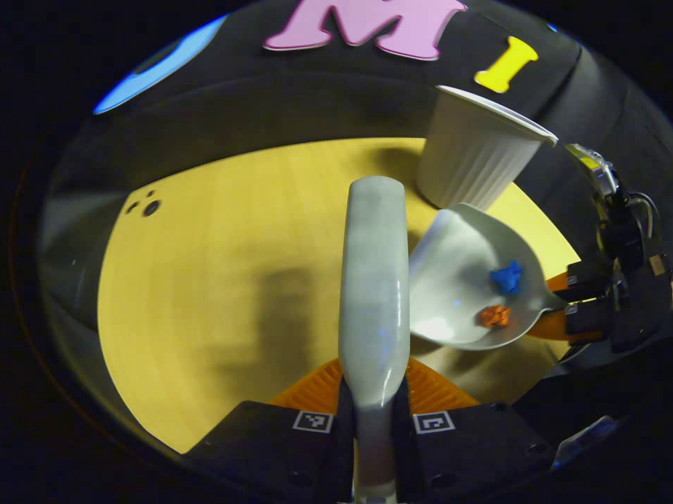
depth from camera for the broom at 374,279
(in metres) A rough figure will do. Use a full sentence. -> Along the camera's viewing axis, the broom at 374,279 is 0.12 m out.
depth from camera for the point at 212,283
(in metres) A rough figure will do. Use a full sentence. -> Along the camera's viewing axis, the point at 212,283 is 0.24 m out.
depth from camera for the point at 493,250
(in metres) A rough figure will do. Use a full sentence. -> Along the camera's viewing axis, the point at 493,250 is 0.23 m out.
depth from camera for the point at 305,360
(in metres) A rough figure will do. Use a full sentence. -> Along the camera's viewing axis, the point at 305,360 is 0.20 m out.
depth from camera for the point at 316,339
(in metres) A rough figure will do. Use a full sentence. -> Along the camera's viewing axis, the point at 316,339 is 0.21 m out.
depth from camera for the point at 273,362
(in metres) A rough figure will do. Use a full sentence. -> Along the camera's viewing axis, the point at 273,362 is 0.19 m out.
